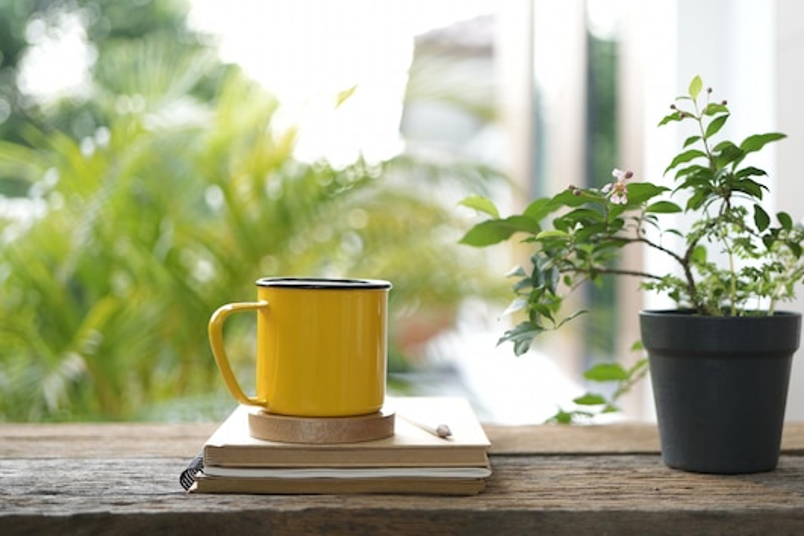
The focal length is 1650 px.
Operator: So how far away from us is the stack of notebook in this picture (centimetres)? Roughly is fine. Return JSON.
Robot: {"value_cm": 103}
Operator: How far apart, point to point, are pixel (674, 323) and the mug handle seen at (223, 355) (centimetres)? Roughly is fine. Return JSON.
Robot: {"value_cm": 30}
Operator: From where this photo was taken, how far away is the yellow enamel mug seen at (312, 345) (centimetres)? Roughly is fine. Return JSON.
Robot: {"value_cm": 105}
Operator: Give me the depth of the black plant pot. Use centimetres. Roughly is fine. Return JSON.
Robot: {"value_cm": 108}
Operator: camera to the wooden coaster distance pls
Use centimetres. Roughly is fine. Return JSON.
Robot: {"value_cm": 105}
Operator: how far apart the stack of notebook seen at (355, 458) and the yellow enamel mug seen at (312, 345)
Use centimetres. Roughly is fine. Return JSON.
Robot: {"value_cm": 8}
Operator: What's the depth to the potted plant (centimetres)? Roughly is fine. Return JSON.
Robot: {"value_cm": 113}
